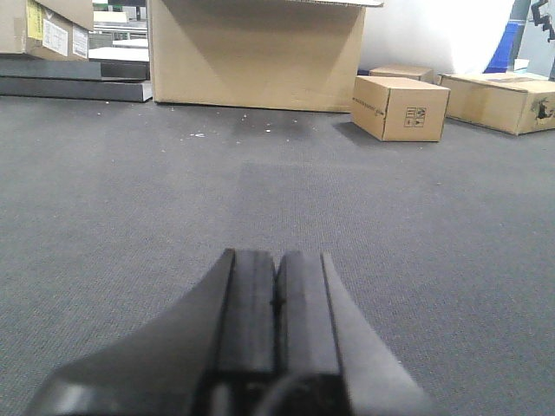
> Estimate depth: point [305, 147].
70.0 centimeters
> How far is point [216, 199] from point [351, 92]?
55.8 centimeters
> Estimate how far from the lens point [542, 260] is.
41.5 centimeters
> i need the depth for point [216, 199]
49.7 centimeters
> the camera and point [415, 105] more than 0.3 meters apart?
yes
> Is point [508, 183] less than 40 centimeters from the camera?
no
